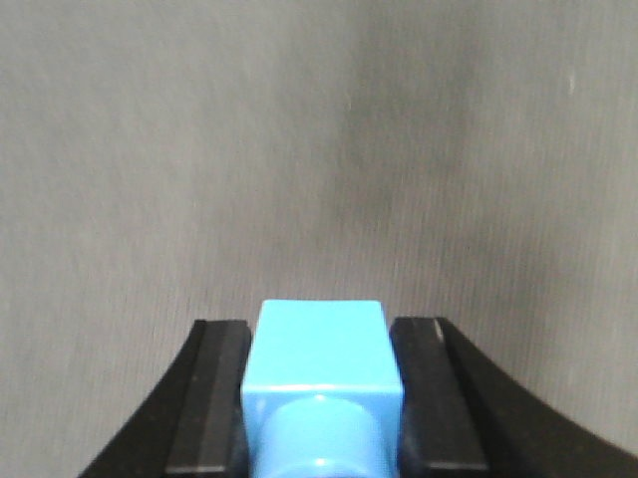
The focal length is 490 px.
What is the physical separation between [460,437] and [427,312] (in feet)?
0.431

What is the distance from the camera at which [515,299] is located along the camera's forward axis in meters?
0.203

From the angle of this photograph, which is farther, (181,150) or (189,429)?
(181,150)

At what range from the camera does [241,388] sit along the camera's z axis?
8.6 cm

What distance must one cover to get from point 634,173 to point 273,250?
15.0 centimetres

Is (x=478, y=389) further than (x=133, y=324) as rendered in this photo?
No

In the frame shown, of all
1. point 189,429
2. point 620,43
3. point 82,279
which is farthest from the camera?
point 82,279

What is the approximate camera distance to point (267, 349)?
0.093 metres

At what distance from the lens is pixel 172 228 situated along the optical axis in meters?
0.215

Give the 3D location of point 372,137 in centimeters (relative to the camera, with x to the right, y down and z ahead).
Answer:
(2.3, -3.6, 20.7)

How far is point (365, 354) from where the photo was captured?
0.304ft

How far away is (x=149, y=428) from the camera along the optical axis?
0.251 ft

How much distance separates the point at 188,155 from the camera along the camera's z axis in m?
0.215

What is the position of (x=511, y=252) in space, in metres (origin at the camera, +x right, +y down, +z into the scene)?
(0.080, 0.012, 0.204)

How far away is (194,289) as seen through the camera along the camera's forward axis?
0.214 meters

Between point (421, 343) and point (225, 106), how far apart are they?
14.9cm

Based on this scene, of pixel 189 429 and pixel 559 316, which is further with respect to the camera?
pixel 559 316

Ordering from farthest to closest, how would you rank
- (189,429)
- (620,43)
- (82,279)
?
(82,279)
(620,43)
(189,429)

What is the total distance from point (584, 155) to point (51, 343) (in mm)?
241

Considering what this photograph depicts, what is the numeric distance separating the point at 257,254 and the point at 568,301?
12.9 cm

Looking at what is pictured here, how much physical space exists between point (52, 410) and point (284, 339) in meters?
0.176

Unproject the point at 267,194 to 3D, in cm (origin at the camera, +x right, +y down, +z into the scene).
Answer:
(-2.1, -1.2, 21.0)

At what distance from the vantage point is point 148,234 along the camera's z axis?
0.218 m
